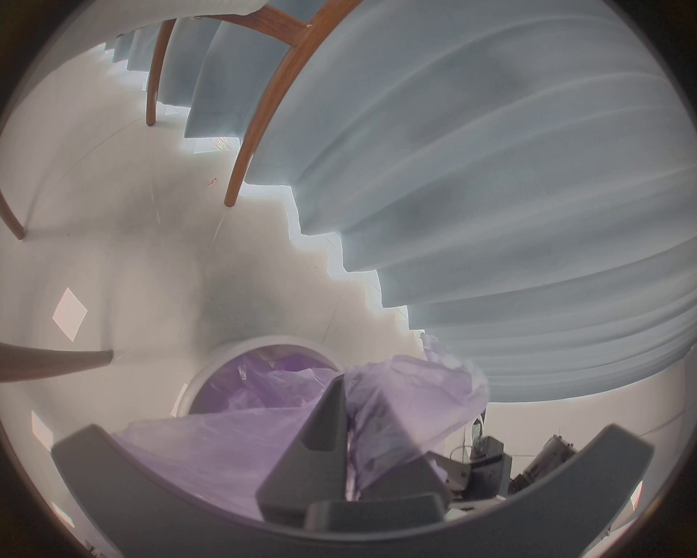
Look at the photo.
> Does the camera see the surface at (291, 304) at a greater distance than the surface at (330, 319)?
no
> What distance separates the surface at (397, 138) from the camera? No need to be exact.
25 cm
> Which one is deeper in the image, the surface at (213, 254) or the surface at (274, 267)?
the surface at (274, 267)
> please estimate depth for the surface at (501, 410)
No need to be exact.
133 cm
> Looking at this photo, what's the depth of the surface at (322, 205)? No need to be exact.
40 cm
